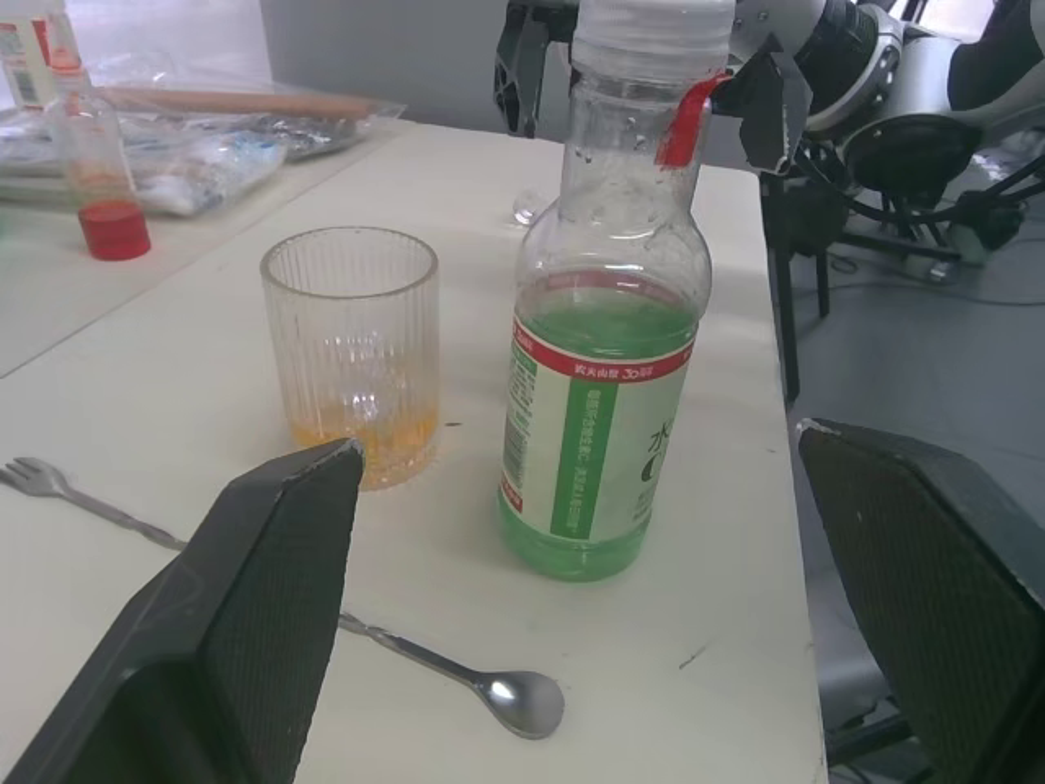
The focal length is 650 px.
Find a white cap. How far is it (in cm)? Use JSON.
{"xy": [673, 41], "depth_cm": 15.9}
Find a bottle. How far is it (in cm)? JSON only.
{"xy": [614, 262], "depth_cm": 19.1}
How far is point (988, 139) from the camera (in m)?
0.320
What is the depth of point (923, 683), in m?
0.070
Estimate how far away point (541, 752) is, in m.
0.193
